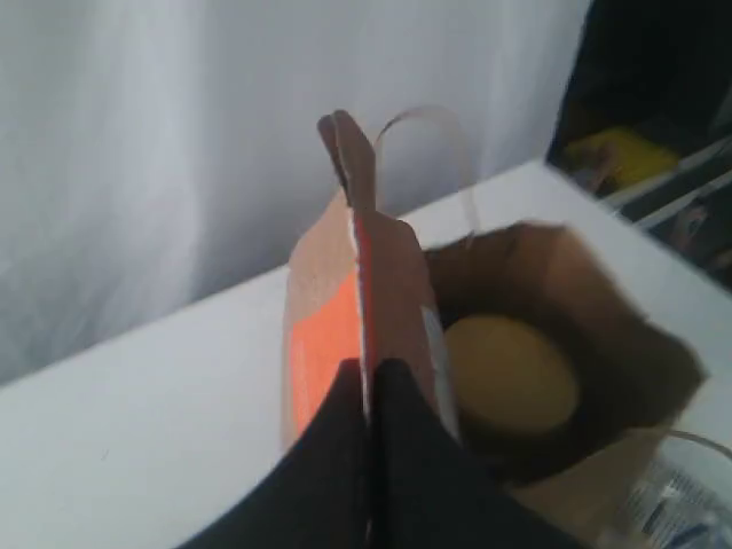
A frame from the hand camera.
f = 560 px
Depth to pixel (239, 496), please. Give it in inches.
21.8
Depth to pixel (173, 138), please. Give it in inches.
26.0
Depth to pixel (495, 524), please. Give it in inches.
2.5
Depth to pixel (543, 352), please. Give it in inches.
14.8
Depth to pixel (140, 255), please. Give it in inches.
28.8
Depth to pixel (352, 78), please. Give it in inches.
28.7
In this picture, how far from the camera is pixel (668, 284)? Give it in inches.
30.5
